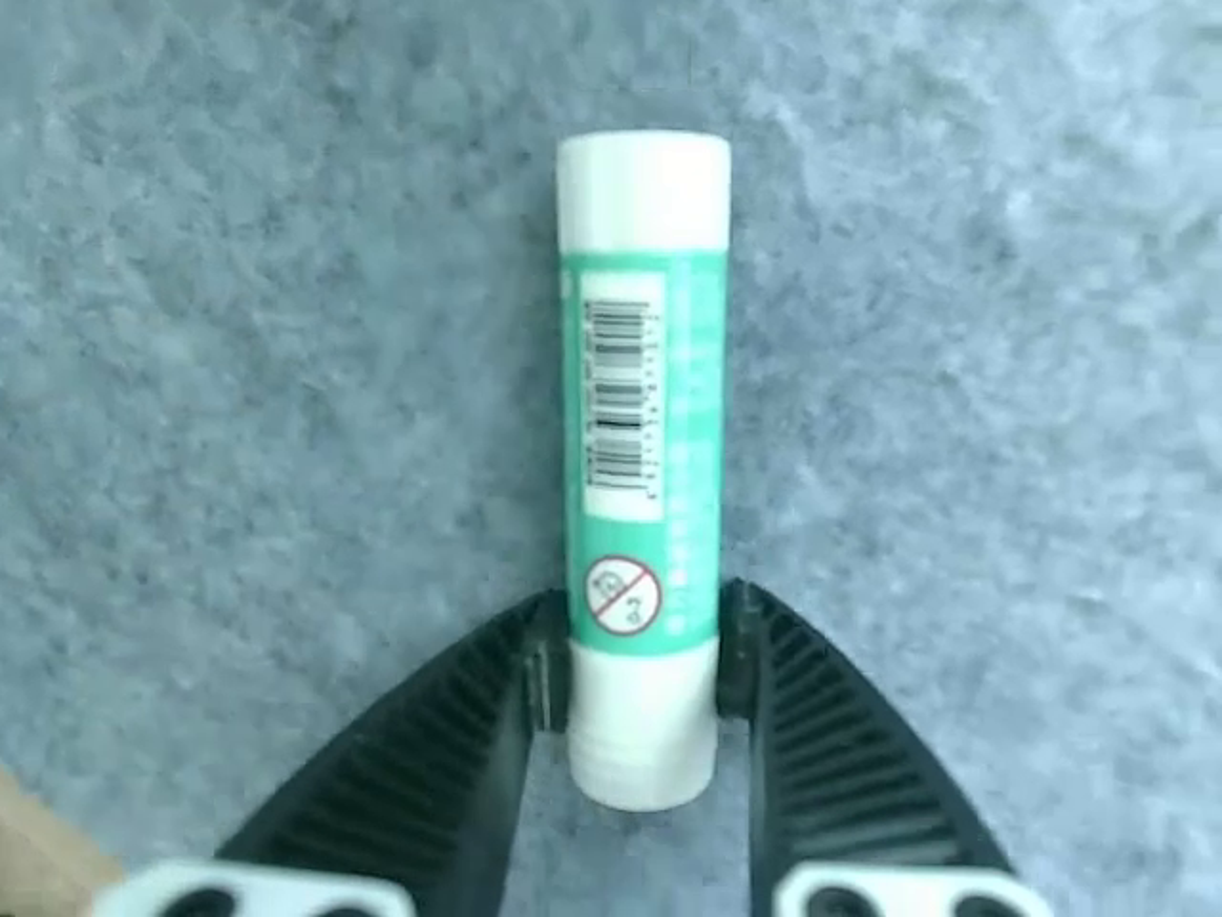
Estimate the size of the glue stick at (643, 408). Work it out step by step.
Real span: about 8.2 cm
Edges: (643, 132), (643, 810)
Span in pixels = 810 - 132 = 678 px
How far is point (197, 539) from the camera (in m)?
0.121
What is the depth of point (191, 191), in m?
0.110
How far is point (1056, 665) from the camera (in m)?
0.119
